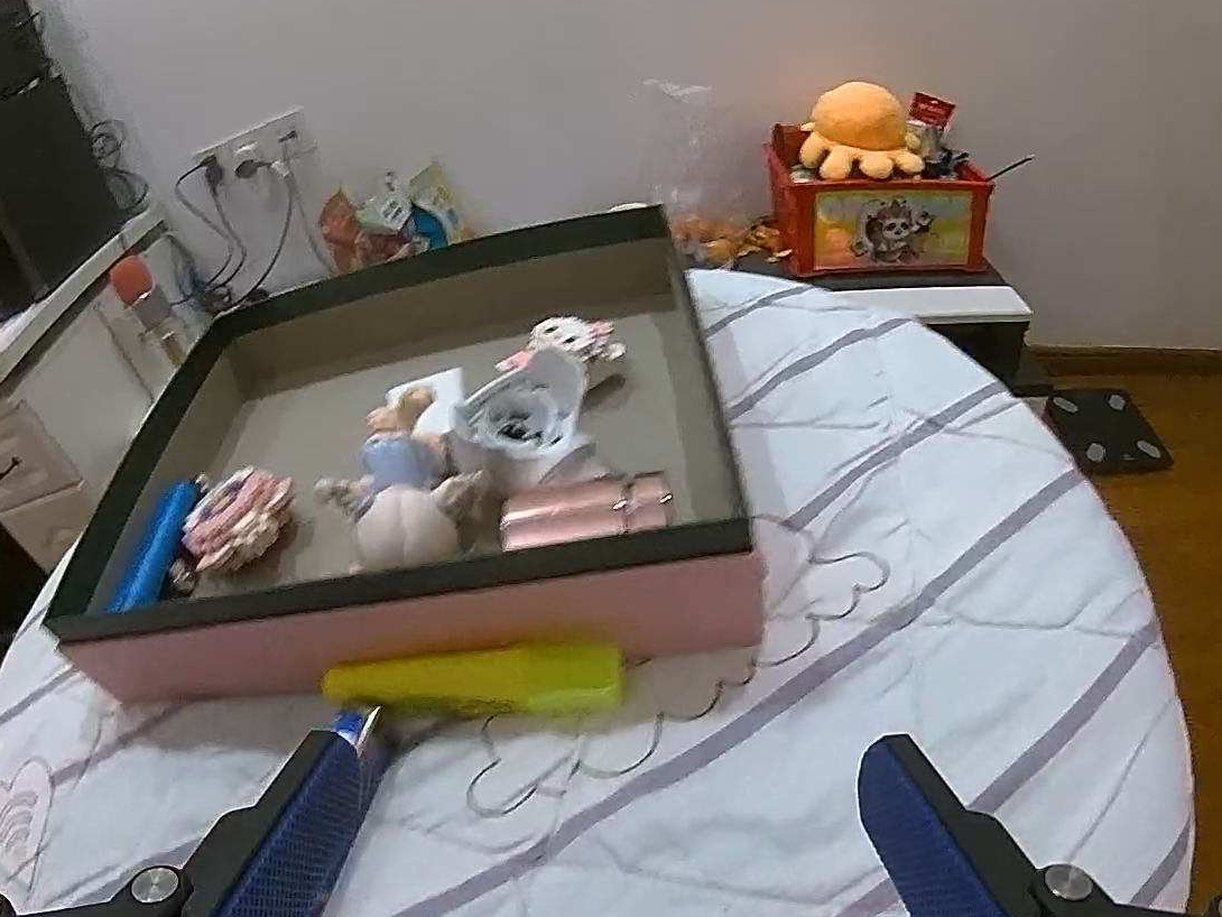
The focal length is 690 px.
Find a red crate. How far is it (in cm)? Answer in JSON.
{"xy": [839, 227], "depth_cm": 89.2}
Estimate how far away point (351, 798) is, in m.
0.106
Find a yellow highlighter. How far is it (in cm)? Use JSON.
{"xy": [527, 677], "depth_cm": 21.3}
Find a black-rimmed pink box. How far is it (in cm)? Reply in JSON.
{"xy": [278, 388], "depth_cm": 38.7}
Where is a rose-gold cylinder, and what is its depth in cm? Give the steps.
Location: (614, 505)
Edges: (501, 522), (670, 498)
Apparent size = √((670 - 501)² + (522 - 498)²) = 171 px
True size ≈ 5.3 cm
Depth = focal length × true size / apparent size = 690 × 5.3 / 171 = 21.4 cm
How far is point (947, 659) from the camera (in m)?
0.203
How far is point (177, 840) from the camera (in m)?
0.207
